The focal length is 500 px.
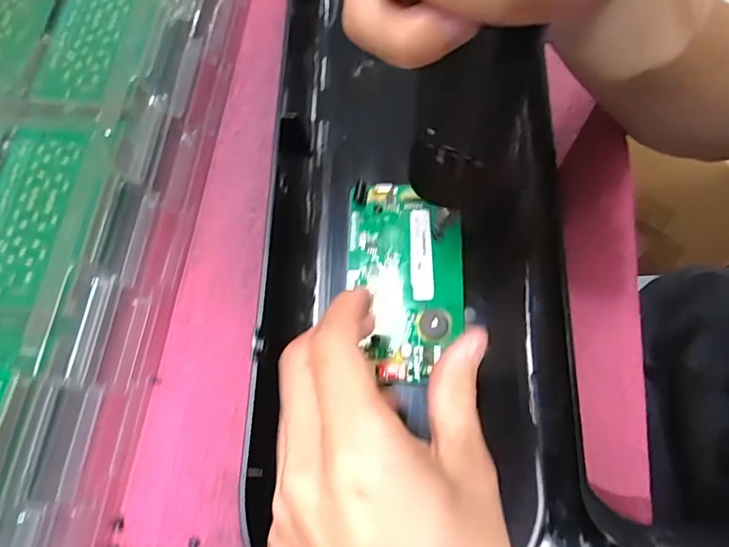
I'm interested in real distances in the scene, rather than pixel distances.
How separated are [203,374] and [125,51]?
18.5 centimetres

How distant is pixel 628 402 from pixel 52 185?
308mm

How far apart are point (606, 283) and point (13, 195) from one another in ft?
1.019

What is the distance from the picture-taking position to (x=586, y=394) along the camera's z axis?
0.239m

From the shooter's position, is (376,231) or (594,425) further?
(376,231)

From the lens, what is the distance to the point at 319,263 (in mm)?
269

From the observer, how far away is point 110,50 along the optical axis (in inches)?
11.42

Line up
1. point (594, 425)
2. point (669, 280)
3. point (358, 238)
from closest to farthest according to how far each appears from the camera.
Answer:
point (594, 425)
point (358, 238)
point (669, 280)

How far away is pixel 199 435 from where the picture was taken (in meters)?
0.251

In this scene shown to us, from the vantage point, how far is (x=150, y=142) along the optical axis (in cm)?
28.0

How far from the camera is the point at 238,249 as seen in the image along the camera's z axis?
285 mm

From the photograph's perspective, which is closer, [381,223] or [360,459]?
[360,459]

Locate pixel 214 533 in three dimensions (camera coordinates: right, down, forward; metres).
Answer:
(-0.071, 0.123, 0.234)

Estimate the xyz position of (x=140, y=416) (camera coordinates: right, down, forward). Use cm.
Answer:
(-11.5, 7.4, 25.5)

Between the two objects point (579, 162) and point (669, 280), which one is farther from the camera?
point (669, 280)

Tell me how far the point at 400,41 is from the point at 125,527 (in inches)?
9.67

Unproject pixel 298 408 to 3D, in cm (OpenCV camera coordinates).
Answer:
(-2.2, 4.5, 16.6)

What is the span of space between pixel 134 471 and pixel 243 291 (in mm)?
105

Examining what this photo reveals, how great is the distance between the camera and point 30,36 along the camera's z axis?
0.299 metres

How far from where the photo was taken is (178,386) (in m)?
0.259

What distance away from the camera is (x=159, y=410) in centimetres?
25.6

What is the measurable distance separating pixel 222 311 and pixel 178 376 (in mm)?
40

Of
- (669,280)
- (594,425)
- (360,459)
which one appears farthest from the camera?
(669,280)
